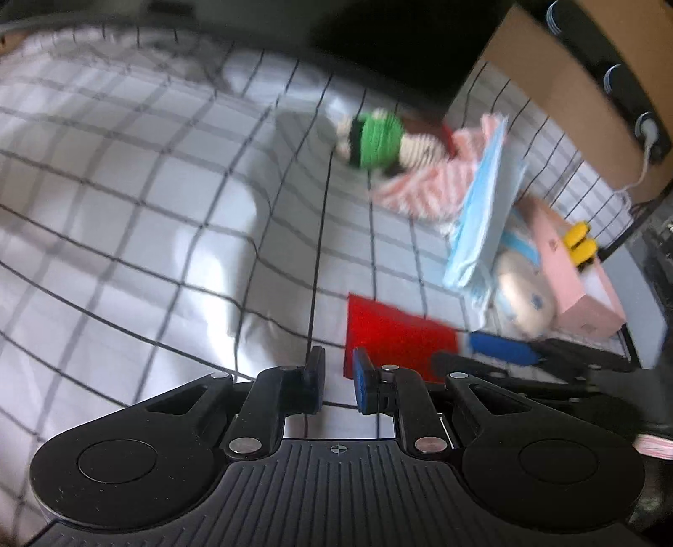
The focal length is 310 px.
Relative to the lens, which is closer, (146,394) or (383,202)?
(146,394)

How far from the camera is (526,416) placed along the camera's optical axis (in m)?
0.062

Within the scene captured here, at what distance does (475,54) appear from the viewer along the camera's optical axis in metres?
0.225

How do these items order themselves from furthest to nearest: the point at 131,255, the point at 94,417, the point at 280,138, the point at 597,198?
1. the point at 597,198
2. the point at 280,138
3. the point at 131,255
4. the point at 94,417

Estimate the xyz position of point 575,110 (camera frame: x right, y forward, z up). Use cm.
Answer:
(38.7, 34.9, 28.1)

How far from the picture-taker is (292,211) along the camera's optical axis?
0.223 metres

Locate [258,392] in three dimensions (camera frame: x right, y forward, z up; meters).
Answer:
(-0.023, 0.082, -0.031)

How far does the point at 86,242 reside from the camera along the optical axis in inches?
5.40

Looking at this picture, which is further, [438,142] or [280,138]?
[438,142]

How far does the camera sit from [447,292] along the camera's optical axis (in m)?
0.261

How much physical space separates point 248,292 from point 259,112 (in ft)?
0.491

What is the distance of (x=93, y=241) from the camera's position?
139 millimetres

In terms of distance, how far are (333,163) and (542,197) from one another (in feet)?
1.271

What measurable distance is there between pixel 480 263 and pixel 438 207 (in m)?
0.067

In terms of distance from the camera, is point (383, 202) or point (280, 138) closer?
point (280, 138)

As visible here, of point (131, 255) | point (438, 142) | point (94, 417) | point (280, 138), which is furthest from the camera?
point (438, 142)

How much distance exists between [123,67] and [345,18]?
202mm

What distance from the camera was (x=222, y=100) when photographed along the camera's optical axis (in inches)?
8.11

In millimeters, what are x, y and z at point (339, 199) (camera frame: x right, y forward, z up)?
(-1, 274, 72)

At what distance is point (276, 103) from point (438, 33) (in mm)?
181

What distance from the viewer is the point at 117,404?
0.110 m

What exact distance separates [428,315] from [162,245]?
19.2 cm

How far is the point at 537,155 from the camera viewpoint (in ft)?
1.336
